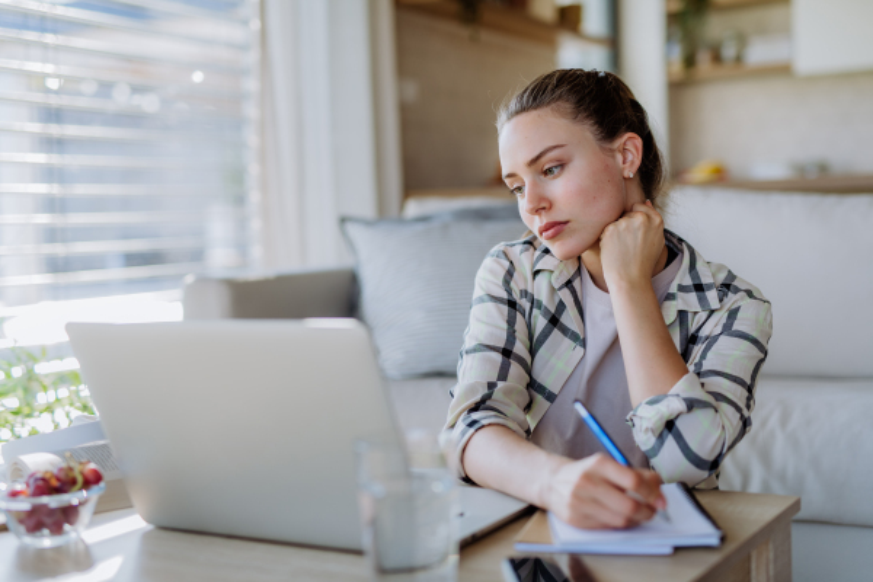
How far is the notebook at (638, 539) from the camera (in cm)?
71.0
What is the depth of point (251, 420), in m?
0.736
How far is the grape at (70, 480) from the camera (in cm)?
84.1
